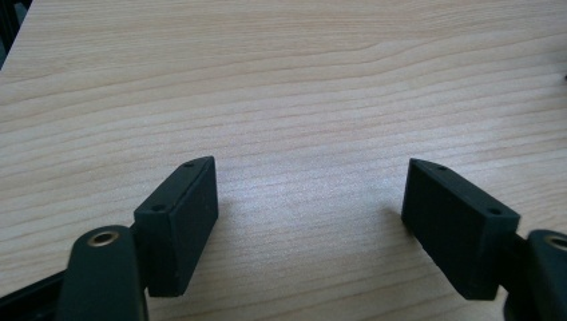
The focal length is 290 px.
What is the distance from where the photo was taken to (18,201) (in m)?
0.11

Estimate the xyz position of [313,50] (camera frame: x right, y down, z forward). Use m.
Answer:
(0.016, -0.058, 0.153)

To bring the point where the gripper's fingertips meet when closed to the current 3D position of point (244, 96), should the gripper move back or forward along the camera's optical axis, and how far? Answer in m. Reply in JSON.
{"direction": "forward", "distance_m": 0.024}

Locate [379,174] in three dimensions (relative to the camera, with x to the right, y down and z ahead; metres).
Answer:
(0.039, 0.006, 0.119)

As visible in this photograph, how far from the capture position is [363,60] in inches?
5.89

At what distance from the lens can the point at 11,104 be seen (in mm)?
135

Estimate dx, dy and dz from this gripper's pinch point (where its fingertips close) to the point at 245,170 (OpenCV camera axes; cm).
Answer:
(-2.5, -0.3, 0.6)

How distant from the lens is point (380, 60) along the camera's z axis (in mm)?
150

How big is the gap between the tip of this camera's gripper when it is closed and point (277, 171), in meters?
0.01

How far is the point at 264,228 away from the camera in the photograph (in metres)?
0.11

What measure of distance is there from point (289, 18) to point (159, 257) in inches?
5.78

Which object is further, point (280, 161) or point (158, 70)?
point (158, 70)

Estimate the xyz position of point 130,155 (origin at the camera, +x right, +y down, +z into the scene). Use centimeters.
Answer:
(-6.5, -0.2, 12.2)

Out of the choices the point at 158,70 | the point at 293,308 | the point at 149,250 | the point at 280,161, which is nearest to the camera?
the point at 149,250

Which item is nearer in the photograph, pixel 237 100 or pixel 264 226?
pixel 264 226

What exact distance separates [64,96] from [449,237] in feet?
0.55

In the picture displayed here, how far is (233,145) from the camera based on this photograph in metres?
0.12

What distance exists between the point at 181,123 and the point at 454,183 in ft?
0.35

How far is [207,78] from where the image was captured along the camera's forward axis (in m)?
0.14

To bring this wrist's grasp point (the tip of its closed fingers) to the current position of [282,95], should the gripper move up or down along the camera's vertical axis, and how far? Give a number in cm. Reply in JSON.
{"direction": "up", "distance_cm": 3.8}

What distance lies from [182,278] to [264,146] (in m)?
0.07

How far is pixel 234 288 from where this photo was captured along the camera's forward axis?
99 mm

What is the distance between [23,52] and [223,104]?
114 mm

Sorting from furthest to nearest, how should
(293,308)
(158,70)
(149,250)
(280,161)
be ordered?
(158,70) > (280,161) > (293,308) > (149,250)

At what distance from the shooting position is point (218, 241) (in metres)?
0.11

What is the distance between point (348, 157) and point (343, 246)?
0.124 ft

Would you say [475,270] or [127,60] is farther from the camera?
[127,60]
